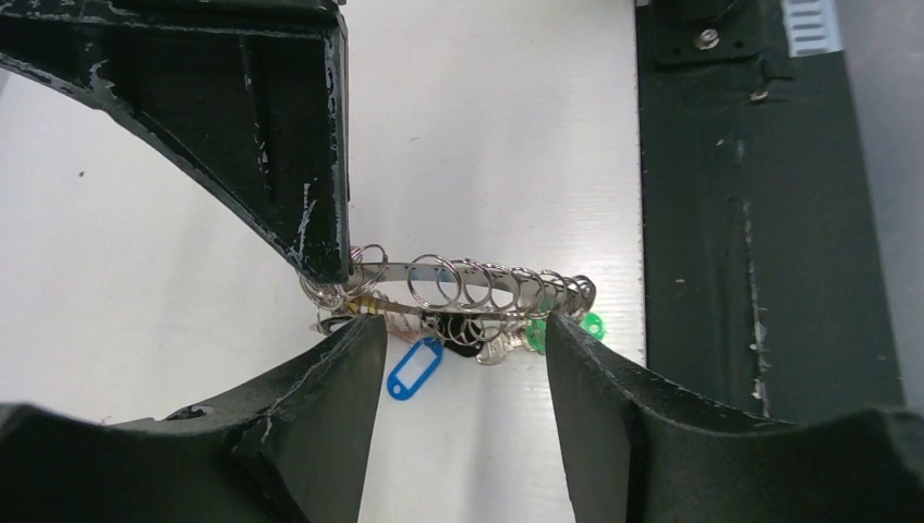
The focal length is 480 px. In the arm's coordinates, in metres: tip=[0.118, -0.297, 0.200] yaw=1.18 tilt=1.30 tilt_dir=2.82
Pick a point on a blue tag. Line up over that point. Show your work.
Blue tag: at (414, 369)
Where the gripper would land: (531, 393)
Offset right in the picture ≈ -0.077 m
Offset up in the picture ≈ 0.018 m
Picture right, in the arm's axes = (cos(yaw), sin(yaw)) = (cos(1.18), sin(1.18)) = (0.381, 0.925)
Picture up, in the arm's axes = (-sin(yaw), cos(yaw)) = (-0.925, 0.381)
Move = offset right · picture right + offset up · picture up = -0.077 · (0.381, 0.925) + 0.018 · (-0.925, 0.381) = (-0.046, -0.064) m
Target = tip + move = (0.118, -0.297) + (-0.046, -0.064) = (0.072, -0.361) m
Distance to move = √((-0.046)² + (-0.064)²) = 0.079 m
Lined up before moving (within 0.02 m)? 0.079 ≥ 0.02, so no
